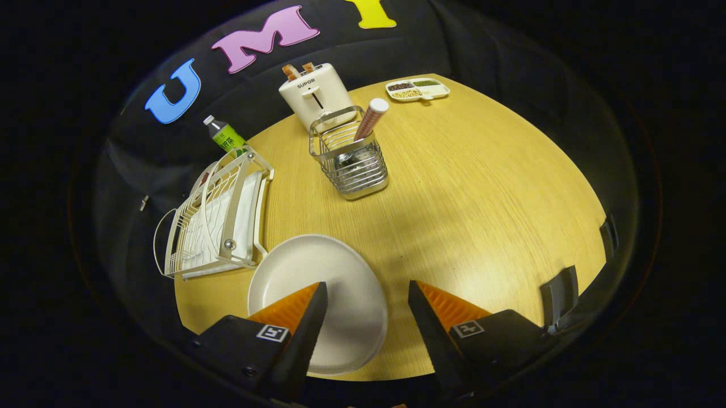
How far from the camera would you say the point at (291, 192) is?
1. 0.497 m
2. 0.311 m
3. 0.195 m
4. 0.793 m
2
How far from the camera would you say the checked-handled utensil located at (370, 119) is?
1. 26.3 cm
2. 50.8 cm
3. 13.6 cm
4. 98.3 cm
3
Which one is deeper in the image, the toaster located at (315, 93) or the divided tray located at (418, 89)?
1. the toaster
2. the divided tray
2
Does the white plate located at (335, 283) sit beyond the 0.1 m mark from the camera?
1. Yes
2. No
1
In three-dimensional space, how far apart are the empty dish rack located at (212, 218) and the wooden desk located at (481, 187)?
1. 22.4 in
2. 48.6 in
1
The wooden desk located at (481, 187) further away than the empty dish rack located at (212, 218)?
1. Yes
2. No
2
